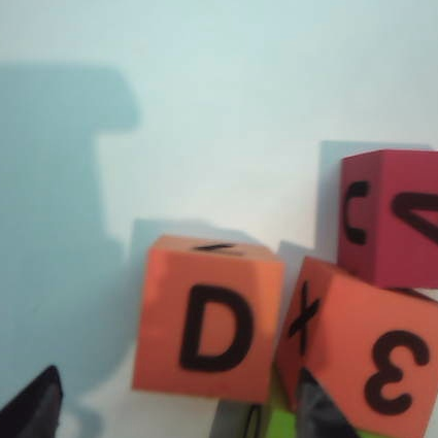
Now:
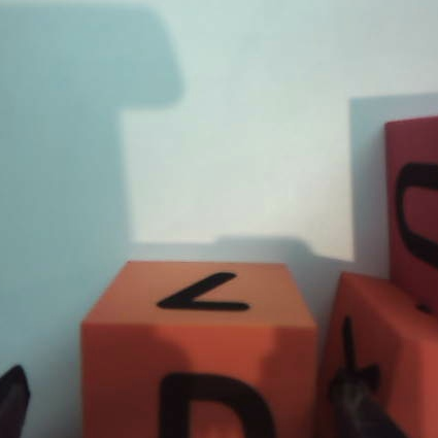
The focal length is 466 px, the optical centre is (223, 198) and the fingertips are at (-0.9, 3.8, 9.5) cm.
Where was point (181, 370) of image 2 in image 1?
[202, 282]
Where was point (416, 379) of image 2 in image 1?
[338, 300]
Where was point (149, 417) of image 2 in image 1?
[181, 310]
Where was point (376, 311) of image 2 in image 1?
[321, 268]
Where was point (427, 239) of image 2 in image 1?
[357, 228]
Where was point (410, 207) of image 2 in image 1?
[351, 211]
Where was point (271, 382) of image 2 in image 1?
[254, 295]
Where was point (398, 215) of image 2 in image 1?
[344, 217]
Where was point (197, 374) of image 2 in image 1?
[211, 286]
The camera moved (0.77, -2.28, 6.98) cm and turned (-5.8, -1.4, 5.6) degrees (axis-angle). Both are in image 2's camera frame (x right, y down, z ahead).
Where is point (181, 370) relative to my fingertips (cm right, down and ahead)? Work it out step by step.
In image 1: (202, 282)
Lens distortion: small
With the camera's turn undone = (202, 282) rotated by (5.8, 1.4, -5.6) degrees = (219, 235)
Parallax in y = 235 - 370 = -135 px
Pixels from centre = 235 - 198 = 37 px
Depth = (focal length * move down - pixels from centre * move ahead) / parallax = (466 * (-2.28) - 37 * 6.98) / (-135) = (-1062.48 - 258.26) / (-135) = -1320.74 / (-135) = 9.8 cm
Right of the camera = (x - centre x) * depth / focal length = (181 - 223) * 9.8 / 466 = -0.9 cm
Down from the camera = (y - centre y) * depth / focal length = (370 - 198) * 9.8 / 466 = 3.6 cm
Offset = (right, down, depth) - fingertips = (-0.9, 3.6, 9.8) - (-0.9, 3.8, 9.5) = (0.0, -0.2, 0.3) cm
Would the fingertips close on that exact spot? yes
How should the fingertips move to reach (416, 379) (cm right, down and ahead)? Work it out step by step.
In image 1: (338, 300)
Lens distortion: small
With the camera's turn undone = (338, 300) rotated by (5.8, 1.4, -5.6) degrees = (355, 240)
Parallax in y = 240 - 379 = -139 px
Pixels from centre = 240 - 198 = 42 px
Depth = (focal length * move down - pixels from centre * move ahead) / parallax = (466 * (-2.28) - 42 * 6.98) / (-139) = (-1062.48 - 293.16) / (-139) = -1355.64 / (-139) = 9.8 cm
Right of the camera = (x - centre x) * depth / focal length = (416 - 223) * 9.8 / 466 = 4.1 cm
Down from the camera = (y - centre y) * depth / focal length = (379 - 198) * 9.8 / 466 = 3.8 cm
Offset = (right, down, depth) - fingertips = (4.1, 3.8, 9.8) - (-0.9, 3.8, 9.5) = (5.0, 0.0, 0.3) cm
Would the fingertips close on that exact spot? maybe
